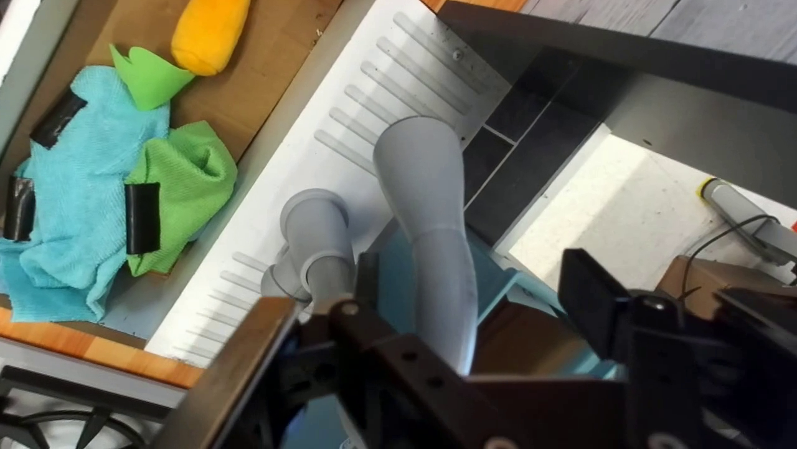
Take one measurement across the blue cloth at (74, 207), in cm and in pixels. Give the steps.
Actual size: about 18.6 cm
Edge pixels: (36, 321), (118, 76)
Apparent size = sqrt((118 - 36)^2 + (321 - 76)^2) = 258 px
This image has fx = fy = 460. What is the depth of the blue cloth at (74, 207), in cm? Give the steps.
Distance = focal length * actual size / apparent size = 460 * 18.6 / 258 = 33.2 cm
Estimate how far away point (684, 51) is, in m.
0.148
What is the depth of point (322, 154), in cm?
32.0
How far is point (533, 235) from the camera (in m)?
0.338
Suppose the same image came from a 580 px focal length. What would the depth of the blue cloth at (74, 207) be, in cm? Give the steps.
Distance = focal length * actual size / apparent size = 580 * 18.6 / 258 = 41.8 cm
